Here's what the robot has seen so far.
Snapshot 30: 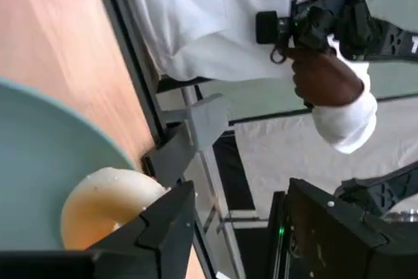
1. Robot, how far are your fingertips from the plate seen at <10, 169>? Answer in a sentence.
The gap between the jaw tips and the plate seen at <10, 169> is about 0.078 metres.
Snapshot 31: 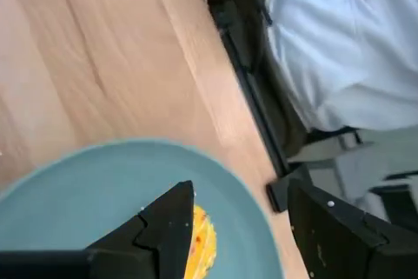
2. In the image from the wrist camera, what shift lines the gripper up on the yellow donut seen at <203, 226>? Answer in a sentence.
In the wrist camera view, aligning the jaws with the yellow donut seen at <203, 226> takes a move of 0.016 metres left and 0.053 metres down.
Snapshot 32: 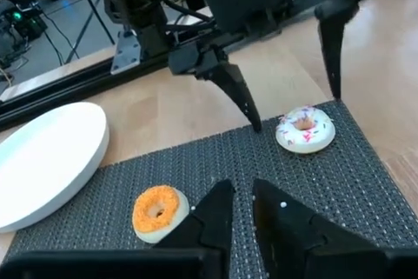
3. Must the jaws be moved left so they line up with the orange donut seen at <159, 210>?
yes
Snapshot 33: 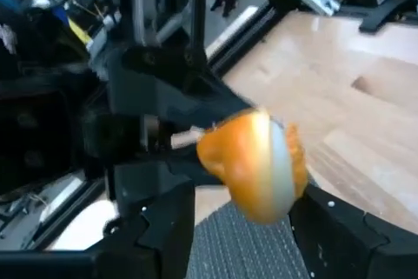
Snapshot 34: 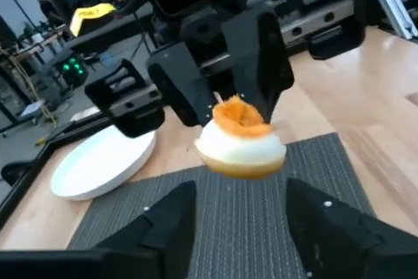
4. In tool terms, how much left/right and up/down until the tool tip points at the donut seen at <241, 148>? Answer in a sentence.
Lining the jaws up with the donut seen at <241, 148> requires a translation of 0.000 metres right and 0.017 metres up.
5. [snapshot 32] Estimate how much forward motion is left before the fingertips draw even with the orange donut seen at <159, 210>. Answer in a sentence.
The along-axis distance from the fingertips to the orange donut seen at <159, 210> works out to 0.106 metres.
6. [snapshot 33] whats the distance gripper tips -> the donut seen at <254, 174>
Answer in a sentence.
The distance separating the donut seen at <254, 174> from the fingertips is 0.032 metres.
